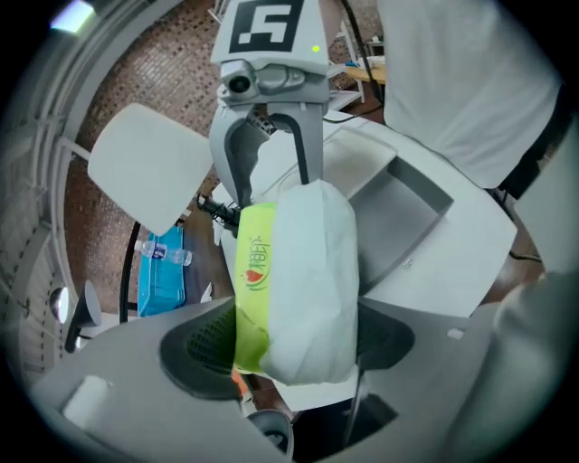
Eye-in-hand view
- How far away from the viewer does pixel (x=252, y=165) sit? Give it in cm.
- It's about 14.9 centimeters away.
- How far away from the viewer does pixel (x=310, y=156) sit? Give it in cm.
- It's about 11.4 centimeters away.
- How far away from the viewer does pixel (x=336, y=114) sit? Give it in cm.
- It's about 40.1 centimeters away.
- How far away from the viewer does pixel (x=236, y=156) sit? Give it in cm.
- It's about 12.6 centimeters away.
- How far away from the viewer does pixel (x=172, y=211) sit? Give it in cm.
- It's about 16.3 centimeters away.
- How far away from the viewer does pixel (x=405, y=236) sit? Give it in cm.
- It's about 19.4 centimeters away.
